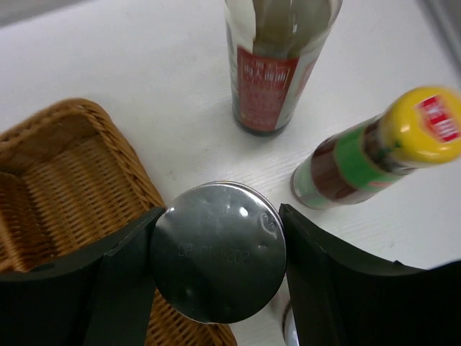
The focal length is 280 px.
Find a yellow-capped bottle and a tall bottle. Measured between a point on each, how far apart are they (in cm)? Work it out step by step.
Yellow-capped bottle: pixel (415, 135), depth: about 11.0 cm
Tall bottle: pixel (276, 36), depth: about 14.8 cm
Offset in the image plane: about 7.5 cm
Depth offset = 14.8 - 11.0 = 3.8 cm
Total distance = sqrt(offset in the image plane^2 + depth offset^2) = sqrt(7.5^2 + 3.8^2) = 8.4 cm
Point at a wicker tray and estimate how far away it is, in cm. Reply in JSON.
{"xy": [74, 180], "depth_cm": 29.7}
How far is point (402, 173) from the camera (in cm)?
13.5
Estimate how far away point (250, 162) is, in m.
0.304
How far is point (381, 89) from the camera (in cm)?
31.5
